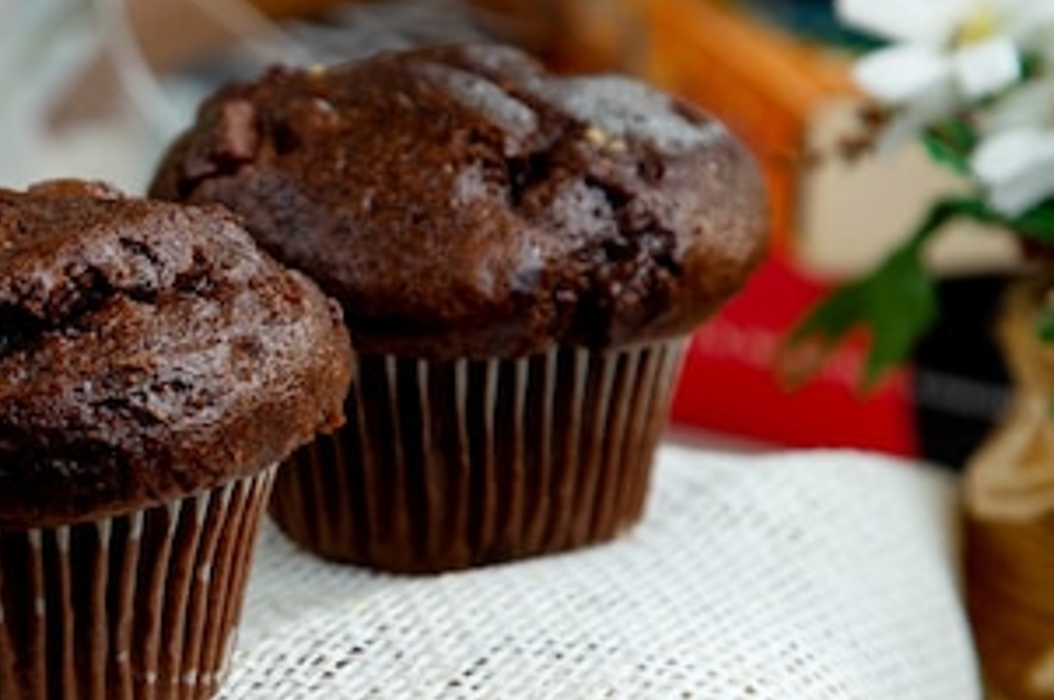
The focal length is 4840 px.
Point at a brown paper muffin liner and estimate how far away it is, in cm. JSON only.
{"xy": [19, 621], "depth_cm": 55.5}
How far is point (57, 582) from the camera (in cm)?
55.4
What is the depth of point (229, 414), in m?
0.550
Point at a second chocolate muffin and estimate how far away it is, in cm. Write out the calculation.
Location: (481, 288)
Edges: (390, 57), (579, 540)
Size in the image = sqrt((579 - 390)^2 + (540 - 57)^2) = 519 px
Real size ≈ 6.4 cm
Distance from the camera = focal length * real size / size in the image = 4840 * 6.4 / 519 = 59.7 cm
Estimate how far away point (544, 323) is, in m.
0.593
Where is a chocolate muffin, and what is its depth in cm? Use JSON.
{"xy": [12, 449], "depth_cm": 54.0}
